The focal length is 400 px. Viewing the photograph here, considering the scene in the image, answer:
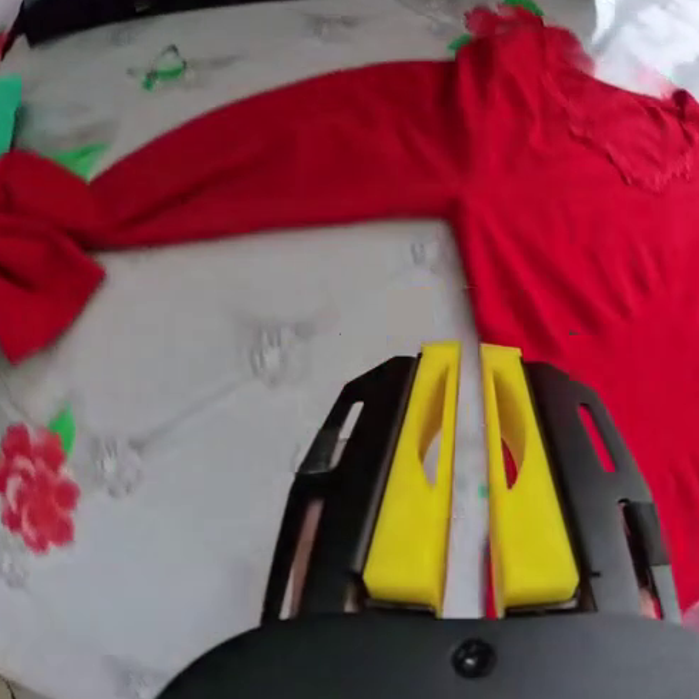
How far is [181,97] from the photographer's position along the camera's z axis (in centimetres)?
25.2

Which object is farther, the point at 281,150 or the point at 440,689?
the point at 281,150

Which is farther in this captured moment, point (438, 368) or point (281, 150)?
point (281, 150)

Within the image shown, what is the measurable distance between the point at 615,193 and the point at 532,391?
0.240 m

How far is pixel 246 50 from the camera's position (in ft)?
0.861

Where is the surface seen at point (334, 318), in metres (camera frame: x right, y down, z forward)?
(-0.009, -0.017, 0.223)

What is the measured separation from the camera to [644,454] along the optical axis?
200 mm

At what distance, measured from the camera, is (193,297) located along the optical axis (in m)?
0.224

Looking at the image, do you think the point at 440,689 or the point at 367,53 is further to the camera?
the point at 367,53

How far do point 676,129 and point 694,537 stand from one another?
36.8cm

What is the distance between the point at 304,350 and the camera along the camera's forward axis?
219mm

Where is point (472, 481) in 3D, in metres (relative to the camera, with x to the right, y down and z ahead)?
(0.064, 0.073, 0.205)

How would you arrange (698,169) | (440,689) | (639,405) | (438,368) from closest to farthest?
(440,689) < (438,368) < (639,405) < (698,169)

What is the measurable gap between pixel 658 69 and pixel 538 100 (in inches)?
8.89

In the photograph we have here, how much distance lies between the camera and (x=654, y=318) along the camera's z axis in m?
0.217

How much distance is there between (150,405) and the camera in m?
0.213

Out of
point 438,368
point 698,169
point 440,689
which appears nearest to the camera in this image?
point 440,689

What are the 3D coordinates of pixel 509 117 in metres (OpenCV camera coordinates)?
(0.104, -0.169, 0.243)

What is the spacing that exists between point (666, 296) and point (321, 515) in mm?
278

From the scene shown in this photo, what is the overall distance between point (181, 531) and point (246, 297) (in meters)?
0.129

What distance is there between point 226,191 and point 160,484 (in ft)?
0.540

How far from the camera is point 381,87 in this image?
0.823 ft

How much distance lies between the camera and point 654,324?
21.6 centimetres
